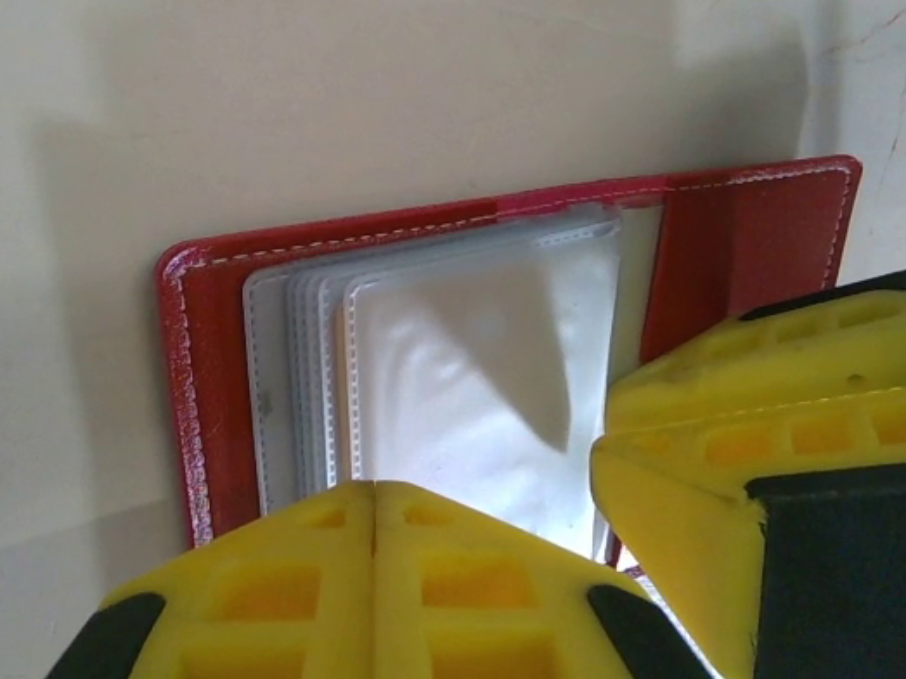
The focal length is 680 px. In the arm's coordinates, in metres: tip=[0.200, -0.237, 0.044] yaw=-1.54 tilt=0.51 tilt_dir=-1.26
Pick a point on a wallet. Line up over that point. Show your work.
Wallet: at (712, 246)
Spot straight below the gripper: (322, 453)
Gap right in the image ≈ 0.097 m
Gap up in the image ≈ 0.019 m
Image right, in the arm's axes = (cos(yaw), sin(yaw)) = (cos(-1.54), sin(-1.54)) = (0.031, -1.000)
Image up, in the arm's axes = (-sin(yaw), cos(yaw)) = (1.000, 0.031)
Move = gap right × image right + gap up × image up = 0.097 × (0.031, -1.000) + 0.019 × (1.000, 0.031) = (0.022, -0.096) m
Target = tip + move = (0.200, -0.237) + (0.022, -0.096) = (0.222, -0.333) m
Length of the move = √(0.022² + (-0.096)²) = 0.098 m
Already lined up (within 0.02 m)? 0.098 ≥ 0.02, so no
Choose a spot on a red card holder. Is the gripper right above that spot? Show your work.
Red card holder: at (750, 234)
Spot straight below the gripper: (322, 453)
Gap right in the image ≈ 0.109 m
Gap up in the image ≈ 0.020 m
Image right, in the arm's axes = (cos(yaw), sin(yaw)) = (cos(-1.54), sin(-1.54)) = (0.031, -1.000)
Image up, in the arm's axes = (-sin(yaw), cos(yaw)) = (1.000, 0.031)
Move = gap right × image right + gap up × image up = 0.109 × (0.031, -1.000) + 0.020 × (1.000, 0.031) = (0.023, -0.108) m
Target = tip + move = (0.200, -0.237) + (0.023, -0.108) = (0.223, -0.345) m
Length of the move = √(0.023² + (-0.108)²) = 0.110 m
Lined up (within 0.02 m)? 0.110 ≥ 0.02, so no
